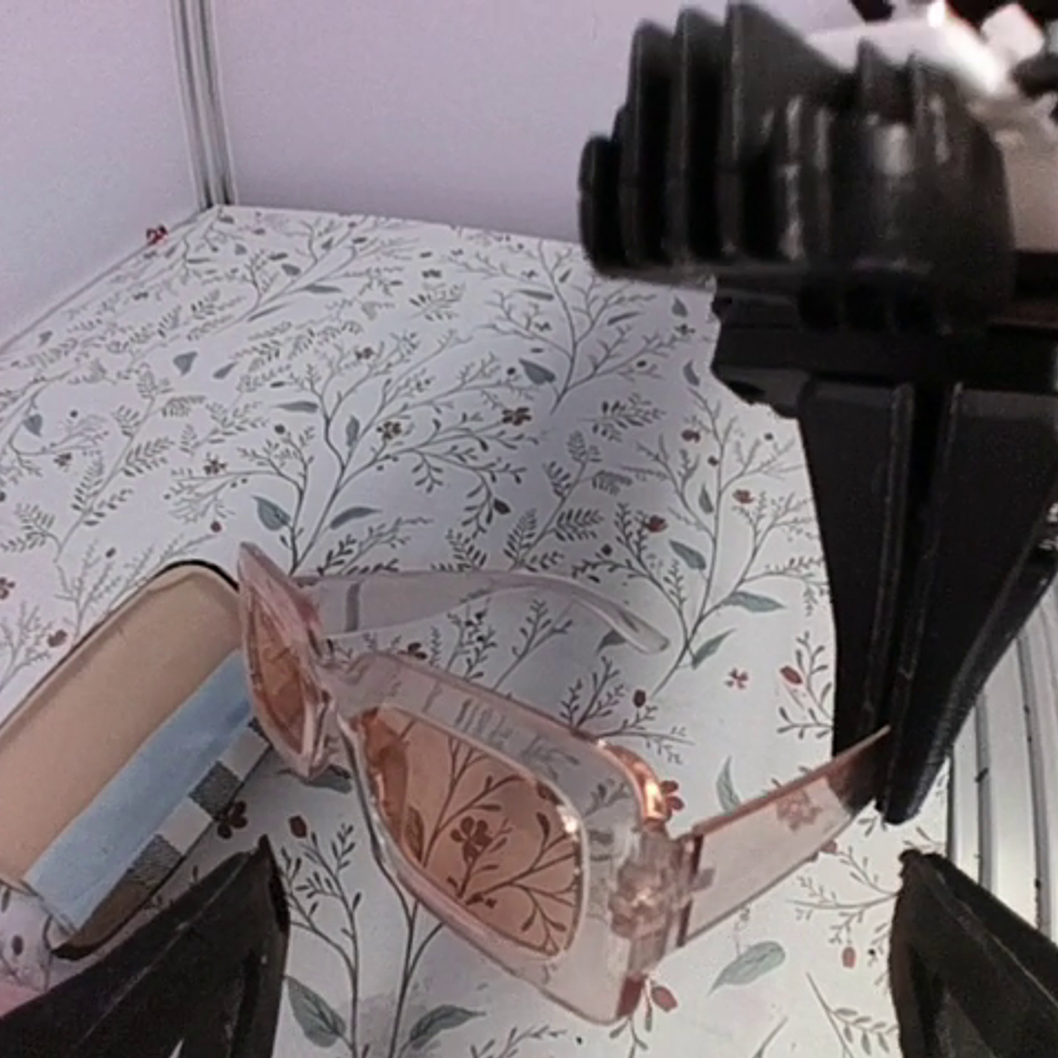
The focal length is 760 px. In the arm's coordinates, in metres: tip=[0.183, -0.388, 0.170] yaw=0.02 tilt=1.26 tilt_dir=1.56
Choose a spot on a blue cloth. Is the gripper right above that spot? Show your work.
Blue cloth: at (85, 863)
Where the gripper would land: (586, 903)
Gap right in the image: about -0.170 m
Gap up in the image: about 0.038 m
Image right, in the arm's axes = (cos(yaw), sin(yaw)) = (cos(0.02), sin(0.02)) = (1.000, 0.020)
Image up, in the arm's axes = (-sin(yaw), cos(yaw)) = (-0.020, 1.000)
Move = gap right * image right + gap up * image up = -0.170 * (1.000, 0.020) + 0.038 * (-0.020, 1.000) = (-0.171, 0.035) m
New position = tip + move = (0.183, -0.388) + (-0.171, 0.035) = (0.012, -0.353) m
Length of the move = sqrt((-0.171)^2 + 0.035^2) = 0.175 m
Lined up (within 0.02 m)? 0.175 >= 0.02, so no
